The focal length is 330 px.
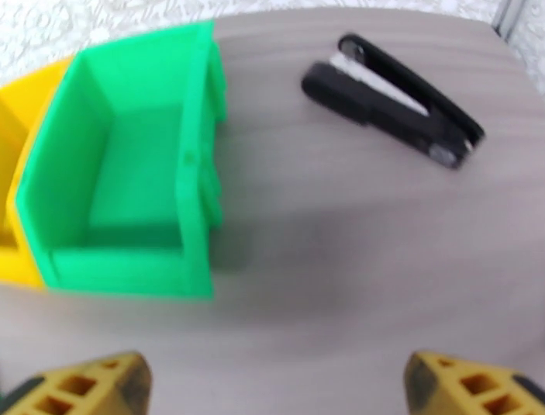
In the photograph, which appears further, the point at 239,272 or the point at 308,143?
the point at 308,143

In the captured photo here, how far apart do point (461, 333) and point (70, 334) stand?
10.95 inches

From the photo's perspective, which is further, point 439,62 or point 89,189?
point 439,62

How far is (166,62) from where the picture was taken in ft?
0.729

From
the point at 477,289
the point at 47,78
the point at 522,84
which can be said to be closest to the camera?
the point at 477,289

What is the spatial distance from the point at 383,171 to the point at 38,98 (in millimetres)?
316

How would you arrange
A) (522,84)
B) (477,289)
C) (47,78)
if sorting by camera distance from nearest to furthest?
(477,289) < (47,78) < (522,84)

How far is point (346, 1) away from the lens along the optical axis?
1.146 ft

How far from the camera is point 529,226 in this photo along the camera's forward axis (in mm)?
202

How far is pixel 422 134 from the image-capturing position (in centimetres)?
21.6

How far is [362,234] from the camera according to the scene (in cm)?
21.0

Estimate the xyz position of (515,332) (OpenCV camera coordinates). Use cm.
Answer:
(17.7, 9.0, 16.9)

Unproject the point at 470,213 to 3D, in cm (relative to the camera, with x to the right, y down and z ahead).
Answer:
(14.9, 0.4, 21.1)

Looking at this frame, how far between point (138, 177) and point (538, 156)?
365 millimetres

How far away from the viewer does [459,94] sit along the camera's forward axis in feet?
0.862

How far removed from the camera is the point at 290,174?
232mm

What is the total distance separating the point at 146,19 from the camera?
1.113ft

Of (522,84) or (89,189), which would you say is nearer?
(89,189)

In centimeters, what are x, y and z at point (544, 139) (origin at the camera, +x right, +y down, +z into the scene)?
(28.6, -7.4, 23.8)

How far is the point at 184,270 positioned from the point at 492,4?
1.748ft

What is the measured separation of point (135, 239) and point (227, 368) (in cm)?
10.9

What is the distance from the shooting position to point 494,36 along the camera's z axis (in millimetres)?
316

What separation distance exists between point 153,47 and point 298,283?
199 millimetres
